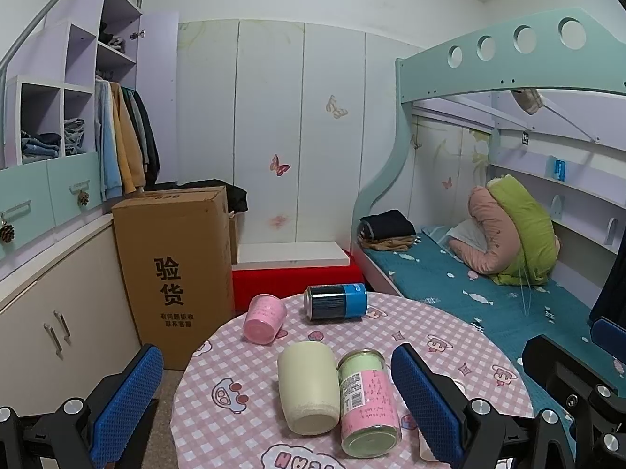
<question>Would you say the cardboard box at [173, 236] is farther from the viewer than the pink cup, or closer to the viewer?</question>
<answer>farther</answer>
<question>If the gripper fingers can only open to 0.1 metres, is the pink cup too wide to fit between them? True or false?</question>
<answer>false</answer>
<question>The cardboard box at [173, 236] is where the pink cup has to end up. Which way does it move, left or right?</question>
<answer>left</answer>
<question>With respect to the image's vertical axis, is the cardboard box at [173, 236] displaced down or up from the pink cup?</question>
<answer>up</answer>
